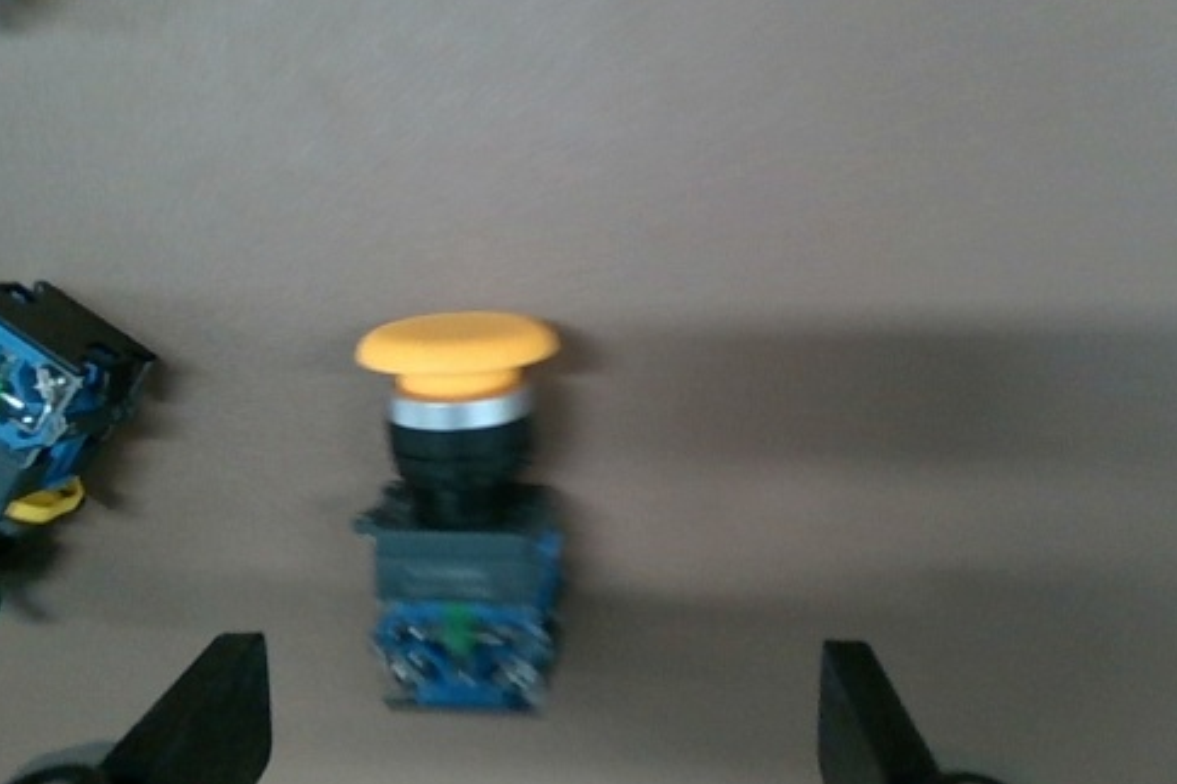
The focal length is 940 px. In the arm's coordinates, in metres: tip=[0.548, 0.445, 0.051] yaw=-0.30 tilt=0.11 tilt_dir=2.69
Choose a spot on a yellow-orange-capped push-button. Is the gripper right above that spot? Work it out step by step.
Yellow-orange-capped push-button: pixel (455, 353)
Where the gripper would land: (591, 553)
Offset right in the image ≈ -0.022 m
Offset up in the image ≈ 0.052 m
Image right, in the arm's axes = (cos(yaw), sin(yaw)) = (cos(-0.30), sin(-0.30)) = (0.955, -0.296)
Image up, in the arm's axes = (-sin(yaw), cos(yaw)) = (0.296, 0.955)
Move = offset right × image right + offset up × image up = -0.022 × (0.955, -0.296) + 0.052 × (0.296, 0.955) = (-0.006, 0.056) m
New position = tip + move = (0.548, 0.445) + (-0.006, 0.056) = (0.542, 0.501) m
Distance to move = √((-0.006)² + 0.056²) = 0.056 m
Lined up (within 0.02 m)? 0.056 ≥ 0.02, so no
